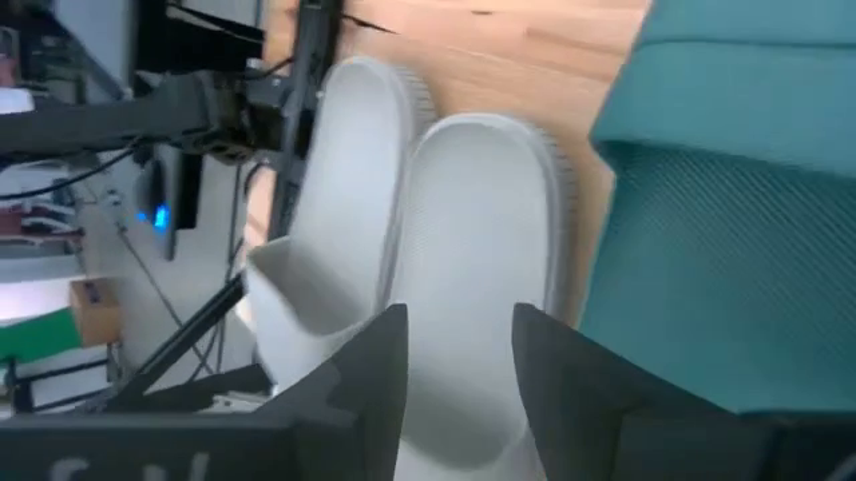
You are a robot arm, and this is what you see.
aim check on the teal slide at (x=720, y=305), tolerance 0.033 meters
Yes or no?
No.
